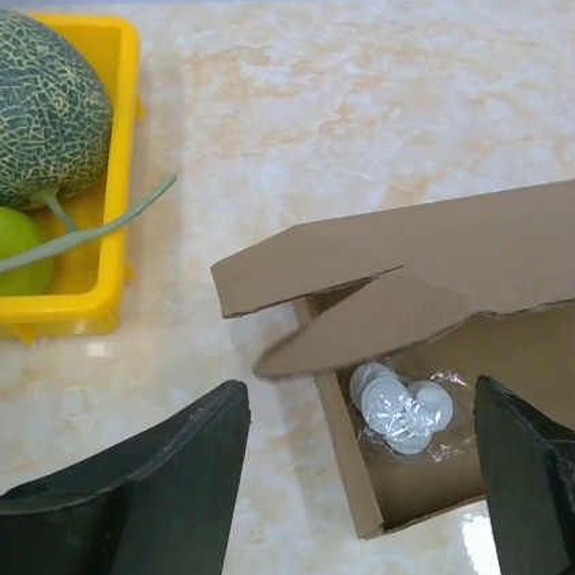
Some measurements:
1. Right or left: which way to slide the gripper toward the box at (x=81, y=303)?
Left
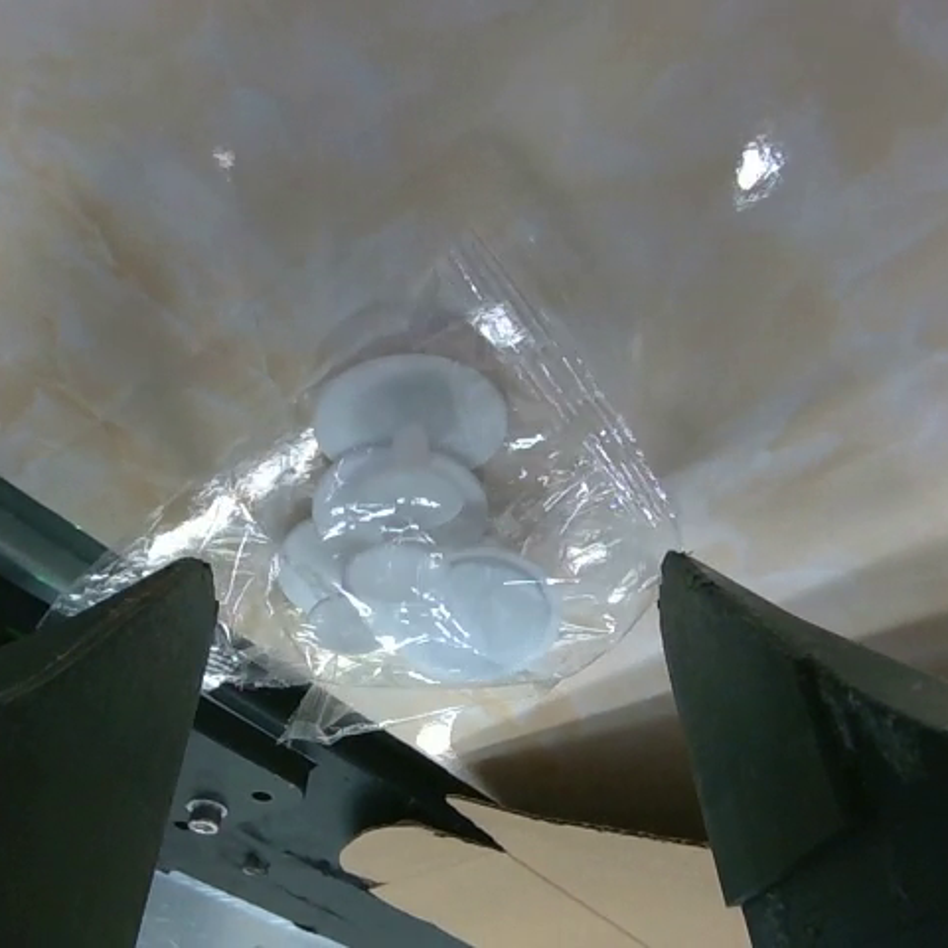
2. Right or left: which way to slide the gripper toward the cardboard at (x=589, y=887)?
Right
